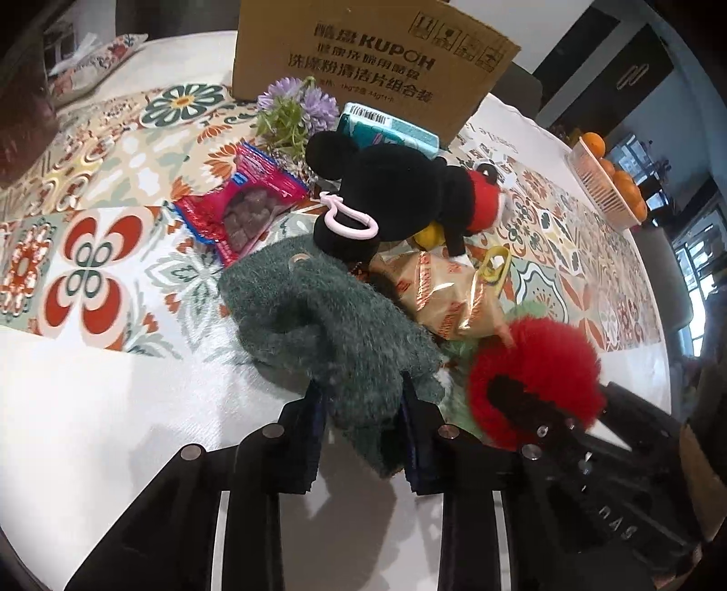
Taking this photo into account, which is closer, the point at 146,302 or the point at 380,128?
the point at 146,302

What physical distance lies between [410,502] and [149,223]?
0.779 feet

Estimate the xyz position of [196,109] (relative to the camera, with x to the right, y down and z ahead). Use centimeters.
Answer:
(-15.9, -19.4, 18.4)

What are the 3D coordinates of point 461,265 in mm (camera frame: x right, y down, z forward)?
(51, -22, 133)

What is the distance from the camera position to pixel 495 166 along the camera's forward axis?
0.291 m

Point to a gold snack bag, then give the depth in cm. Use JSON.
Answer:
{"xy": [445, 296], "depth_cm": 12.5}

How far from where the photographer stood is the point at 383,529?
0.122m

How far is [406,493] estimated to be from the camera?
13.4cm

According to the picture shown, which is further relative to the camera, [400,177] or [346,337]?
[400,177]

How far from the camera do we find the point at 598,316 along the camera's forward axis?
26.6 cm

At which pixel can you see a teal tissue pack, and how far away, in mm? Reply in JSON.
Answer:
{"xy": [395, 132], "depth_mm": 160}

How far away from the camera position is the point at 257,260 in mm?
121

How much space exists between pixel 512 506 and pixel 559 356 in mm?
82

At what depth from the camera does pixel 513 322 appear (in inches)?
5.09

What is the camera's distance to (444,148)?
0.846ft

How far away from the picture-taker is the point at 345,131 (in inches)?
6.23

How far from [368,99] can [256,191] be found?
15.7 cm

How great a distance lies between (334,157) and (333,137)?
13mm

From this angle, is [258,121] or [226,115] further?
[226,115]
